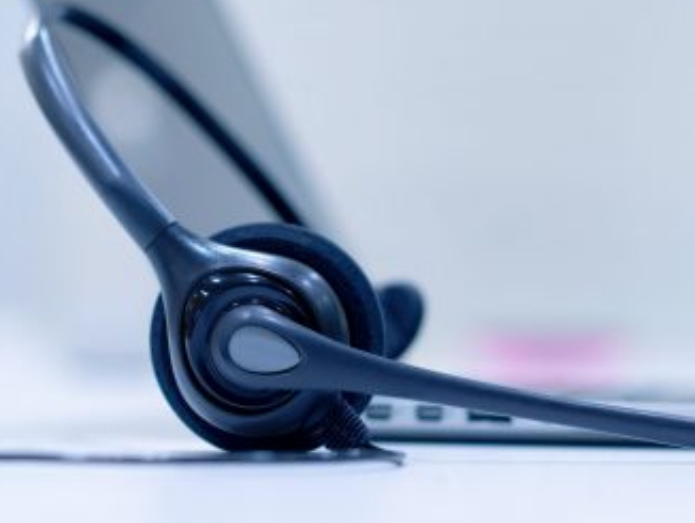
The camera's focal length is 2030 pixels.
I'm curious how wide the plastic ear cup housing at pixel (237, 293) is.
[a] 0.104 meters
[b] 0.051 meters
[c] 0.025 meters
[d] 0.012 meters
b
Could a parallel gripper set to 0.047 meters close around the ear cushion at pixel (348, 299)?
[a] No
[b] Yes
a
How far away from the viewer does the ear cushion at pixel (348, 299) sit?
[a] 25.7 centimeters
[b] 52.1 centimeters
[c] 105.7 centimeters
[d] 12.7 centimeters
b
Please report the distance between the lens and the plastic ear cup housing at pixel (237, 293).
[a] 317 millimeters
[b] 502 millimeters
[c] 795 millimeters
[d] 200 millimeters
b
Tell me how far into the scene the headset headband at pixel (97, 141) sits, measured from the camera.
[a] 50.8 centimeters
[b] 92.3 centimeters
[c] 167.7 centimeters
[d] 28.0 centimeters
a
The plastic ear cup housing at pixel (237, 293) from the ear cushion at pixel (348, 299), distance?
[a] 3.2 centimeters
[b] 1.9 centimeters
a
